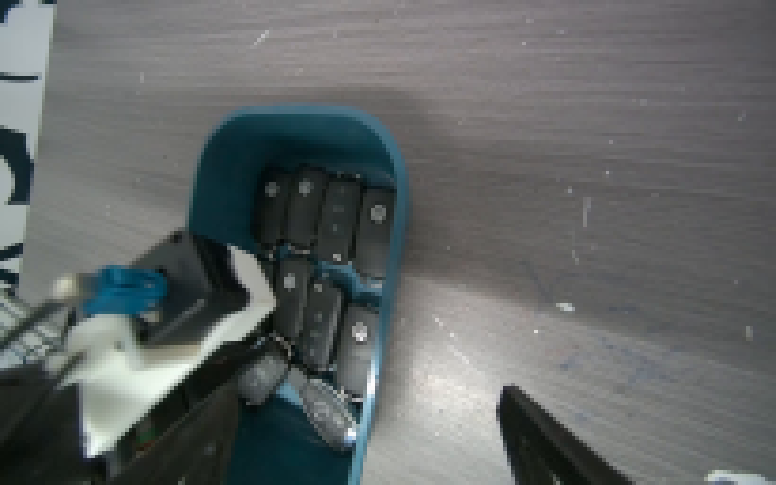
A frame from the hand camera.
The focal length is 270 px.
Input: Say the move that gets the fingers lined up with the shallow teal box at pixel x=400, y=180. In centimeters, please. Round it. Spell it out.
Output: Right: one centimetre, up: five centimetres
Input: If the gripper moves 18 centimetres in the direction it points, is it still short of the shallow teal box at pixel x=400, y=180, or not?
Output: No
